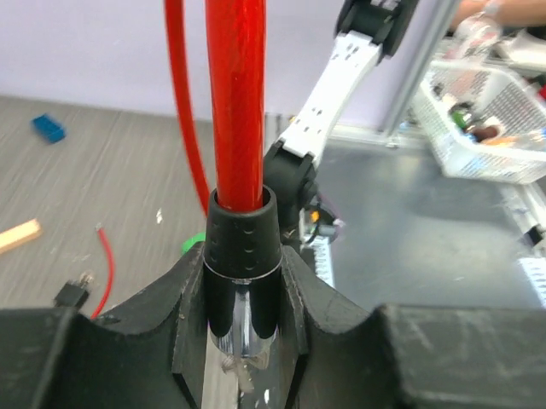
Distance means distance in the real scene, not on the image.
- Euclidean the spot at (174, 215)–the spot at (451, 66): 29.8 inches
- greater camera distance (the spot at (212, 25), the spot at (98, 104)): the spot at (98, 104)
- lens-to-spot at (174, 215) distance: 23.8 inches
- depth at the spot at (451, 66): 36.1 inches
